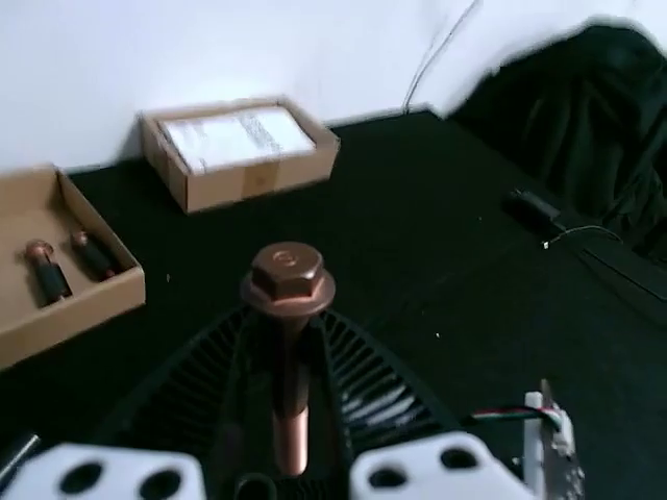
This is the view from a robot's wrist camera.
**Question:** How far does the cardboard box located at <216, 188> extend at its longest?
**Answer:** about 18.8 cm

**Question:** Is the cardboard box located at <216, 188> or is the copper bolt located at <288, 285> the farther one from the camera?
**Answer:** the cardboard box

